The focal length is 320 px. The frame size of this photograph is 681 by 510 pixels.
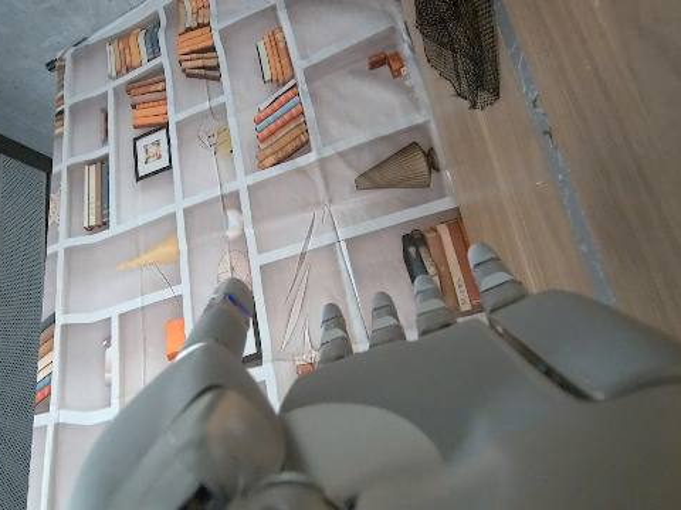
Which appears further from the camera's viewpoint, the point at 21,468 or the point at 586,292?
the point at 21,468

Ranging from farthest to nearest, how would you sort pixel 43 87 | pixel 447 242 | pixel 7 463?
1. pixel 43 87
2. pixel 7 463
3. pixel 447 242

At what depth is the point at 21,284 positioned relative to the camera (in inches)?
43.77

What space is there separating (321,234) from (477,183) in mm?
242

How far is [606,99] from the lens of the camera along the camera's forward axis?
18.7 centimetres

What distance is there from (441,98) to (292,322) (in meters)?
0.382

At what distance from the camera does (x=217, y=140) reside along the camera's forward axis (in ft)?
2.058

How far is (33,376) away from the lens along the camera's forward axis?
3.520 ft

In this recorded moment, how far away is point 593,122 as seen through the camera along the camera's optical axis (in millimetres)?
199

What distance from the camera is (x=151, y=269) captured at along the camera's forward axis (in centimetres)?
58.2

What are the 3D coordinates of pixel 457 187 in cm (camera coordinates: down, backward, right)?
(-9.3, -49.6, 17.3)

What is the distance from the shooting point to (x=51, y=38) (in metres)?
0.939

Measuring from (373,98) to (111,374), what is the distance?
665 millimetres

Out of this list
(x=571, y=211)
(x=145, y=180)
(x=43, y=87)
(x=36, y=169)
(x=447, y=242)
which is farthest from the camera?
(x=36, y=169)

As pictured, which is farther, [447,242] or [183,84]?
[183,84]

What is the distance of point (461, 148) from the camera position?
43.6 cm

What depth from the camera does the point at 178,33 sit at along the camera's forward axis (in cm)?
73.3

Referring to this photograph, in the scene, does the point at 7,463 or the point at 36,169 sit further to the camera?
the point at 36,169

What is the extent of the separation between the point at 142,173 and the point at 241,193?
254 mm

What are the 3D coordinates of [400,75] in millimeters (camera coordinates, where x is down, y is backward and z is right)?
(-291, -577, 103)

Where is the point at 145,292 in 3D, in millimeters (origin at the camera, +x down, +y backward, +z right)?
(66, -572, -375)

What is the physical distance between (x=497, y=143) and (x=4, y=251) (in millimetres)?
1620

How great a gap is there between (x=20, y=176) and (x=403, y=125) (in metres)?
1.575
